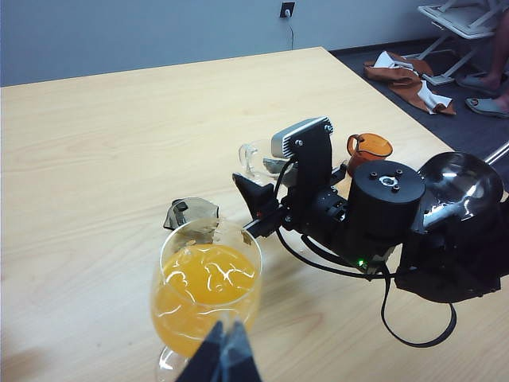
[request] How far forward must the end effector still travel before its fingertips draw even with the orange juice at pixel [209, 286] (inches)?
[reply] 4.7
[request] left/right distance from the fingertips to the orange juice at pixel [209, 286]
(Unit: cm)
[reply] 2.7 to the left
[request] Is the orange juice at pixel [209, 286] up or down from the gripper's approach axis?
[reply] down
